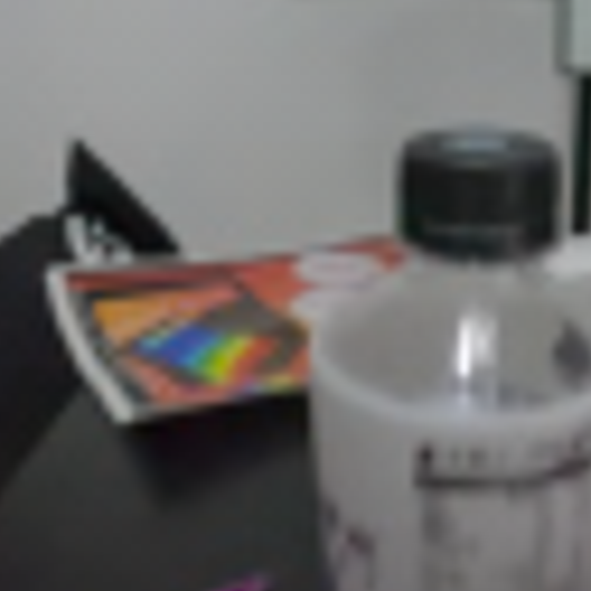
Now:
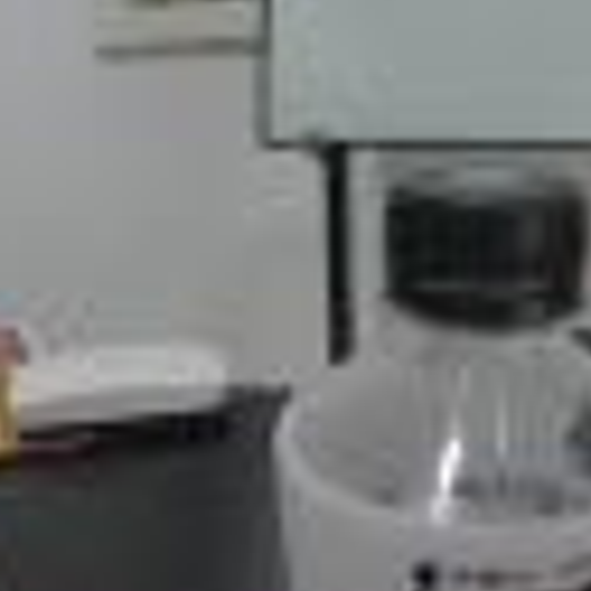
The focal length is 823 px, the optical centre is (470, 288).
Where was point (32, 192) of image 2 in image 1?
[218, 118]
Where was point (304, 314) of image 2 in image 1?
hidden
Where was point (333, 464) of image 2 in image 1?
moved
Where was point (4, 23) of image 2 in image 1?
out of view
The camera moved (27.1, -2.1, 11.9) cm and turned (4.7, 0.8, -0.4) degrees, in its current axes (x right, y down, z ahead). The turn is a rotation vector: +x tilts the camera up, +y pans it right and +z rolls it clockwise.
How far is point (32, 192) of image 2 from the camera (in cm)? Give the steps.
In image 1: (218, 118)
Lens distortion: too large to triangulate
Estimated depth ≈ 117.7 cm
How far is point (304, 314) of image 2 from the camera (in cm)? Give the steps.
In image 1: hidden, so can't triangulate
Estimated depth ≈ 124.2 cm
